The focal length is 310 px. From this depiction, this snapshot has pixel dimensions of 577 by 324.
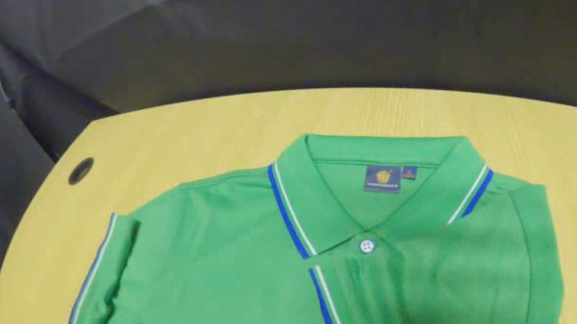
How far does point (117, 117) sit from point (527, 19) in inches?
23.98

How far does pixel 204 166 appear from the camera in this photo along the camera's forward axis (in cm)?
30.2

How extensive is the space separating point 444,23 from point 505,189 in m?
0.202

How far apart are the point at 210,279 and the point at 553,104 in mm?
420

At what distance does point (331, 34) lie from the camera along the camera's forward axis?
31.3 cm

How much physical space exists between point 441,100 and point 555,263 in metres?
0.231

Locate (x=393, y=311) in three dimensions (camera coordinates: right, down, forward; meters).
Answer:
(0.057, 0.095, 0.145)

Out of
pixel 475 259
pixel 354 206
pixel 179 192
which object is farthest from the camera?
pixel 179 192

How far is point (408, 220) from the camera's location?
193 millimetres

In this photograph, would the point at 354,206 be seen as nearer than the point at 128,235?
Yes

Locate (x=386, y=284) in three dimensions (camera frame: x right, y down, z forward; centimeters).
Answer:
(5.6, 8.2, 16.0)

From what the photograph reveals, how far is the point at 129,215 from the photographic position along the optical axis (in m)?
0.270

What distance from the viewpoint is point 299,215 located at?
8.54 inches

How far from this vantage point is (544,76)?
24.8 centimetres

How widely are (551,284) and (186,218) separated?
0.923ft

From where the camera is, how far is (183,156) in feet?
1.066

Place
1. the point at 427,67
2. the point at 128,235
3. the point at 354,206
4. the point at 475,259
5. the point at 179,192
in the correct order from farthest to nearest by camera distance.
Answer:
the point at 427,67 > the point at 179,192 > the point at 128,235 > the point at 354,206 > the point at 475,259

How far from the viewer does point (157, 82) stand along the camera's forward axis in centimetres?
42.4

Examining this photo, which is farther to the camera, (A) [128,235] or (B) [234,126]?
(B) [234,126]

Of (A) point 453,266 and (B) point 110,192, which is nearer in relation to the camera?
(A) point 453,266

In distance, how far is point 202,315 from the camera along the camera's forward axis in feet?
0.579

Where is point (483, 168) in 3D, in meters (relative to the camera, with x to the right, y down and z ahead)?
(0.152, 0.000, 0.207)

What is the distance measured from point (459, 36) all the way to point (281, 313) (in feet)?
1.080
